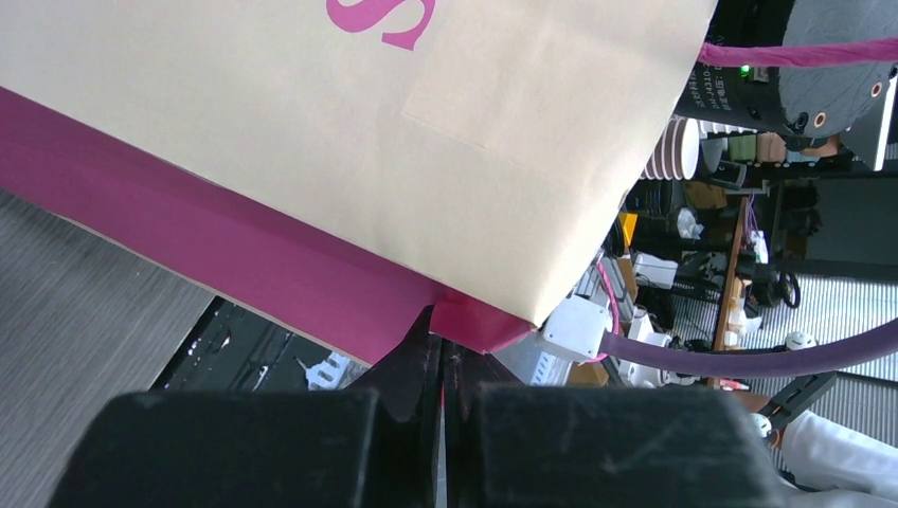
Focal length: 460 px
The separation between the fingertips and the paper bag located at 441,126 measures 7 cm.
